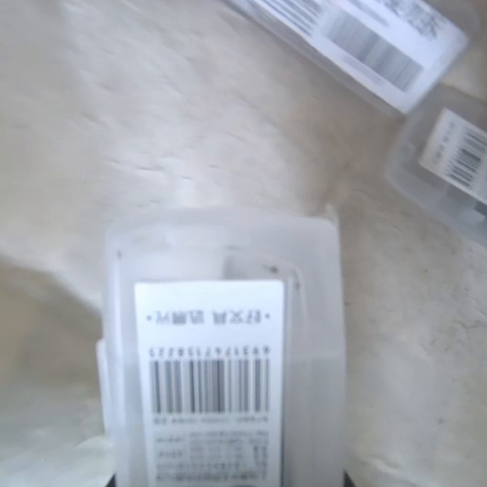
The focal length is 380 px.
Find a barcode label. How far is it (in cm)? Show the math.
Location: (365, 46)
Endpoints: (333, 22), (413, 80)
Apparent size = sqrt((413 - 333)**2 + (80 - 22)**2) = 99 px
Actual size ~ 3.8 cm
Depth = focal length * actual size / apparent size = 380 * 3.8 / 99 = 14.6 cm
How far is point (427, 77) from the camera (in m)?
0.148
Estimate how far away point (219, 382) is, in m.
0.068
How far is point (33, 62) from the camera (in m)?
0.142
